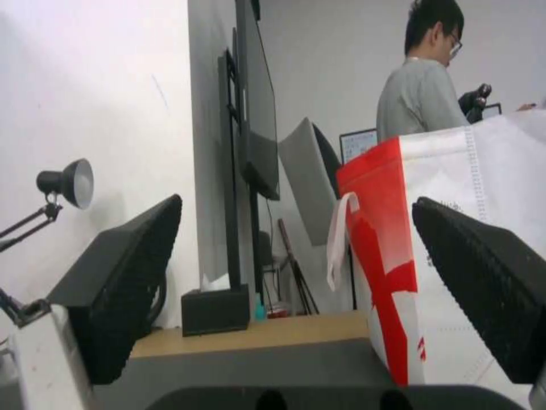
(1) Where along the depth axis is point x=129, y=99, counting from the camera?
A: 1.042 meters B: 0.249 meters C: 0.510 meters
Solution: A
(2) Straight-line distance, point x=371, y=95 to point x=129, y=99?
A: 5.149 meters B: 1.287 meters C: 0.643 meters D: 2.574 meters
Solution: D
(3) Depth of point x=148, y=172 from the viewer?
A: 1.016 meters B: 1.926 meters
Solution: A
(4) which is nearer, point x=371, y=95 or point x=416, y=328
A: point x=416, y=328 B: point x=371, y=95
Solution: A
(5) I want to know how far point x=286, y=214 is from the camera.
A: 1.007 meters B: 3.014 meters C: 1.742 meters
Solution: B
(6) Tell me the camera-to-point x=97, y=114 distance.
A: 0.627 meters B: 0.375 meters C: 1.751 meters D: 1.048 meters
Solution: D
